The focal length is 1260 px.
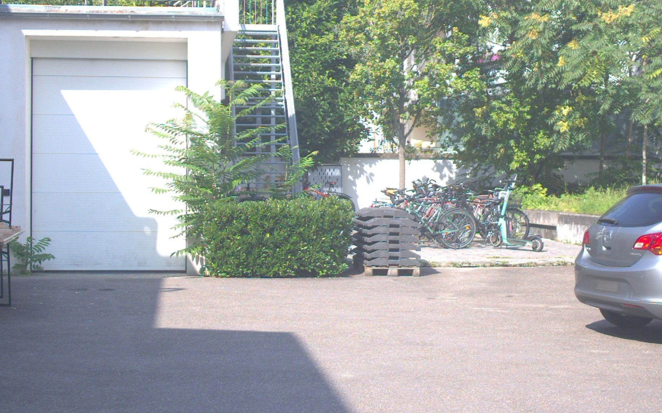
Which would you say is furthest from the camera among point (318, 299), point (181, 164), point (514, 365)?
point (181, 164)

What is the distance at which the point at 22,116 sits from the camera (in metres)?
19.1

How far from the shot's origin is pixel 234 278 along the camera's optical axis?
17.6 m

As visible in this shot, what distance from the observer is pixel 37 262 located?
62.8ft

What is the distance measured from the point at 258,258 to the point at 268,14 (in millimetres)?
14232

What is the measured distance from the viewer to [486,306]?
1465 cm

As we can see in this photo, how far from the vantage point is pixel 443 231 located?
22462 mm

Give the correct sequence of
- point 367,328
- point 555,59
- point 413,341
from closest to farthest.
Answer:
point 413,341
point 367,328
point 555,59

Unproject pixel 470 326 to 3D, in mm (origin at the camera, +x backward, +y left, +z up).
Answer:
(-12502, -1382, -1176)

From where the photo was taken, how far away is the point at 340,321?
12653 mm

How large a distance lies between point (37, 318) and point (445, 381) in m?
4.94

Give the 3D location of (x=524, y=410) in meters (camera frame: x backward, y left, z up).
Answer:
(-8.15, -1.25, -1.31)

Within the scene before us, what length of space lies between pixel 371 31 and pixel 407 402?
716 inches

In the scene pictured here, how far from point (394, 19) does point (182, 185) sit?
325 inches

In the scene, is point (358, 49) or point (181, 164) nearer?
point (181, 164)

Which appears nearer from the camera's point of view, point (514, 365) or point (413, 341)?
point (514, 365)

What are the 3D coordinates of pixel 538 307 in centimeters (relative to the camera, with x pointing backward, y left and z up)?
(-1451, -238, -115)

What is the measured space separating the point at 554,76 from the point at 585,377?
1731cm

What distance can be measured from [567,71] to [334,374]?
58.2 ft

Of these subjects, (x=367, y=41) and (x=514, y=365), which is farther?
(x=367, y=41)

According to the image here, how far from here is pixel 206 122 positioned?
1944 cm

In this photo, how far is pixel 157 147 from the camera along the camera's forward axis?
20060mm

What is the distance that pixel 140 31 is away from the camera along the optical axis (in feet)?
63.2
